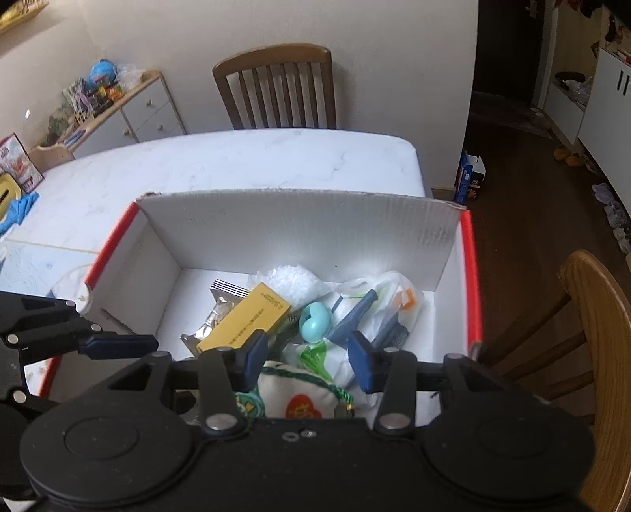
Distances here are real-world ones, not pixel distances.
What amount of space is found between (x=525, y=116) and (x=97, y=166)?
112.13 inches

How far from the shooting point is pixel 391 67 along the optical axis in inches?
34.41

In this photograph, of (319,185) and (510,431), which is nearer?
(510,431)

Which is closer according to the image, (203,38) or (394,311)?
(394,311)

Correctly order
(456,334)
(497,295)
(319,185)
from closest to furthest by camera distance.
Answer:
(456,334) < (319,185) < (497,295)

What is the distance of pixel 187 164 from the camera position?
1.514 feet

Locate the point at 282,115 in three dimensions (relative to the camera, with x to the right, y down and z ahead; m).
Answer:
(-0.114, -0.634, 1.089)

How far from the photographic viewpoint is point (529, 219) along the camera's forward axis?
120.8 centimetres

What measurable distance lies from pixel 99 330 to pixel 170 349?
0.123 metres

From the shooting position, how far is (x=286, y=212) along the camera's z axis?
22.0 cm

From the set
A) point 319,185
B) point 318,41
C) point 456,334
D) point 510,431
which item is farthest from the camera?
point 318,41

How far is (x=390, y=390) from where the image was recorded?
0.071m

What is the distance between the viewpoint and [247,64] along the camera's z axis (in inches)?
34.77

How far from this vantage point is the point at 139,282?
25.1cm

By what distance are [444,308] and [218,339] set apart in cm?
17.0

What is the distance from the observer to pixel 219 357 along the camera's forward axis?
92 mm

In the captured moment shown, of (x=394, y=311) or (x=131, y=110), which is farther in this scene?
(x=131, y=110)

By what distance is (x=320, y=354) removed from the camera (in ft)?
0.611

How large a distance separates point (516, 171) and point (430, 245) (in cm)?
180.8

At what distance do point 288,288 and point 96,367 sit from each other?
0.189m

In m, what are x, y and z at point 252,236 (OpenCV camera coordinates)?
(-0.050, -0.028, 0.252)

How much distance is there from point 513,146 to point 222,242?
7.130ft

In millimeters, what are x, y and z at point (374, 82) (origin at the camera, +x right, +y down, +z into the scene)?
(246, -717, 943)
